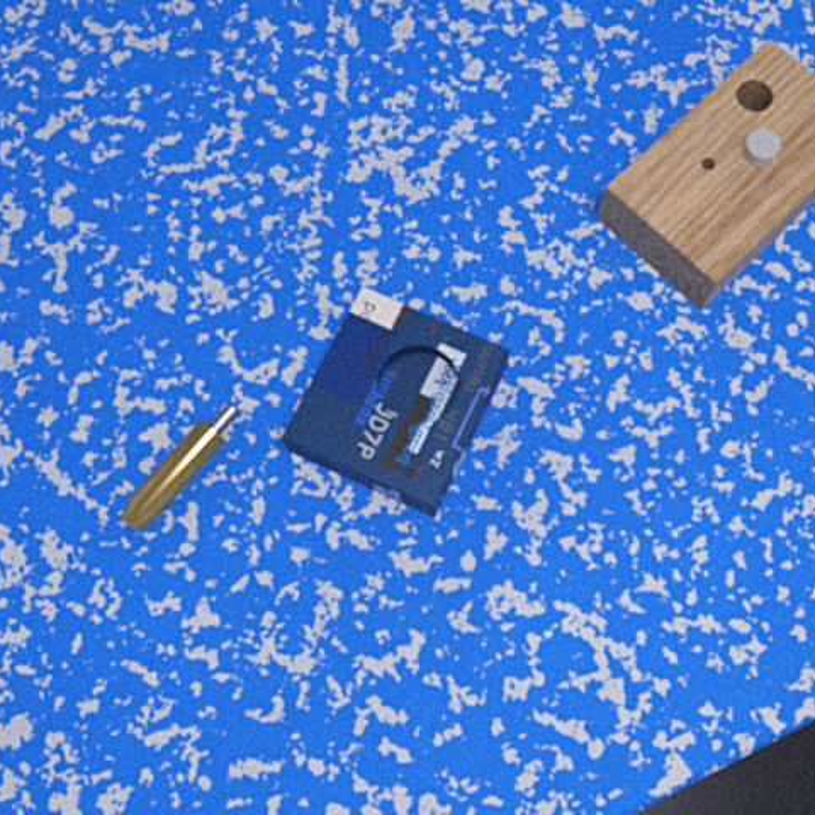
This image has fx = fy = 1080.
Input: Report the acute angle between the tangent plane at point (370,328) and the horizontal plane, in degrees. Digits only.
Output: 0
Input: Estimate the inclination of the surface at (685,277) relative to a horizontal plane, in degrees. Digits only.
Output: 90
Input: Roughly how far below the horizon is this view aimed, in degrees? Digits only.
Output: 72
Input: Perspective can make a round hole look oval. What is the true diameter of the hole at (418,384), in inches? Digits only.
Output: 1
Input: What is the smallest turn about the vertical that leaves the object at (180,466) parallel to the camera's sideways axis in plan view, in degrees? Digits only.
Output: 51
